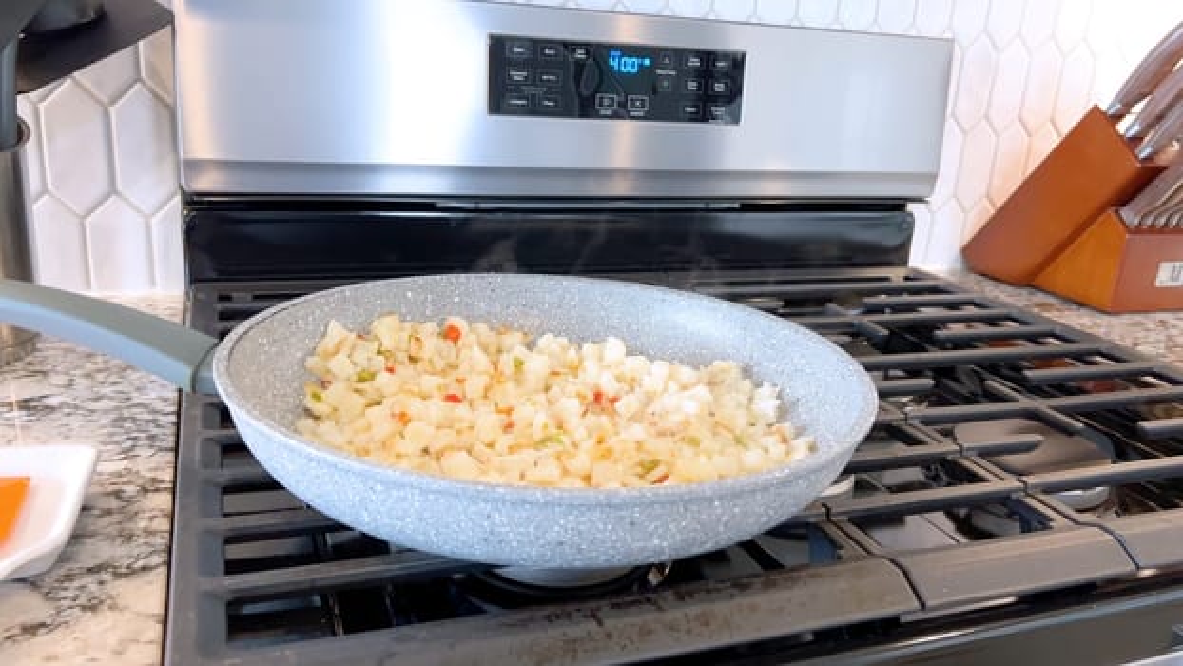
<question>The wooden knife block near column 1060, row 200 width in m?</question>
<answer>Approx. 0.11 metres.</answer>
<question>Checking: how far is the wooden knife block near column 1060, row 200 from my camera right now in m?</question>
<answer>Approx. 1.33 metres.</answer>
